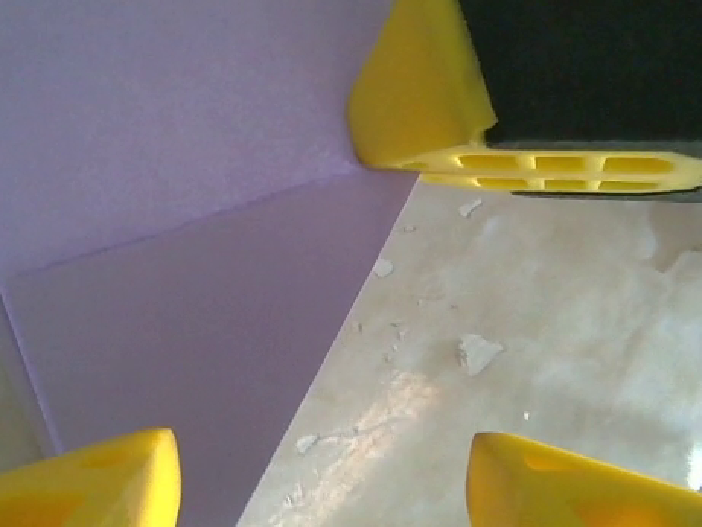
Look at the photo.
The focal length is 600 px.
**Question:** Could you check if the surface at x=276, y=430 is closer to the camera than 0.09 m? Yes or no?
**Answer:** No.

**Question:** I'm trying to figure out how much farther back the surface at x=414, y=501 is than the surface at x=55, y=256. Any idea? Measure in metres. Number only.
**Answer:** 0.035

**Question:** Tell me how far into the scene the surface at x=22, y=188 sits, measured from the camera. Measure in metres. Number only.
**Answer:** 0.141

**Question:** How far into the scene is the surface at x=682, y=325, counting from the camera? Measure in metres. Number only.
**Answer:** 0.239

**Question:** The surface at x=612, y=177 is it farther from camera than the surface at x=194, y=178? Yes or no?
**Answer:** No.

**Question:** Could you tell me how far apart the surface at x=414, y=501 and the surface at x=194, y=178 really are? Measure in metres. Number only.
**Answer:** 0.112

